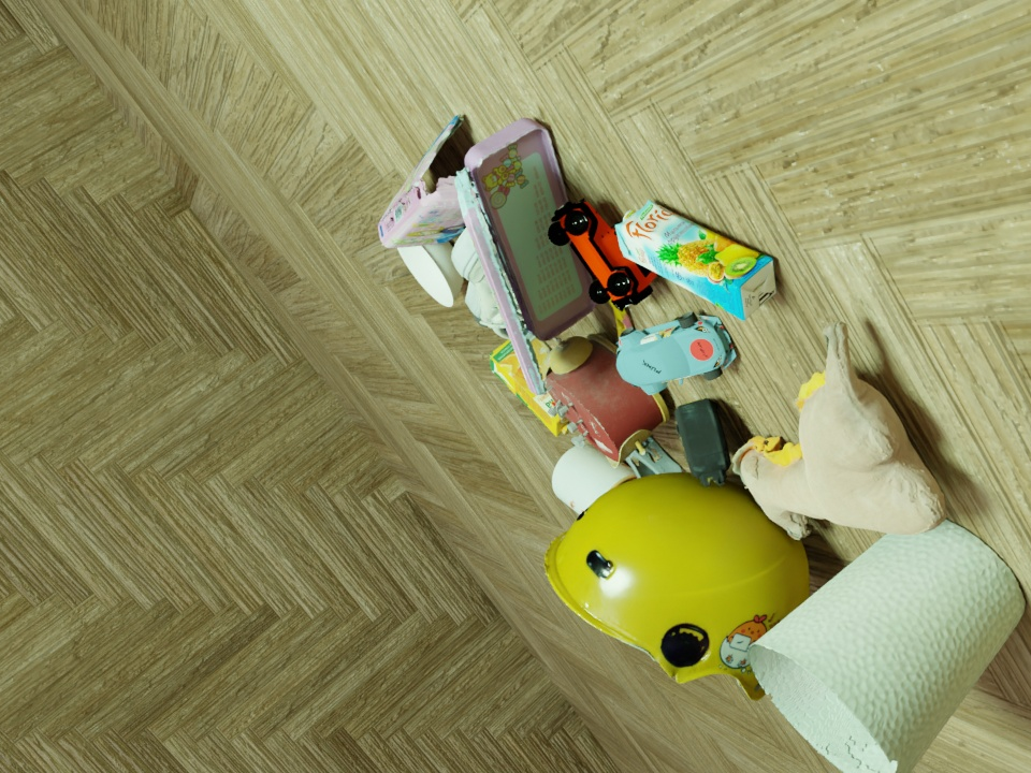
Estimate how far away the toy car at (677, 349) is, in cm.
80.5
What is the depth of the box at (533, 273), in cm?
83.7
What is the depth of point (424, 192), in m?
0.95
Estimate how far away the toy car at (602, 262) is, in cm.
80.1
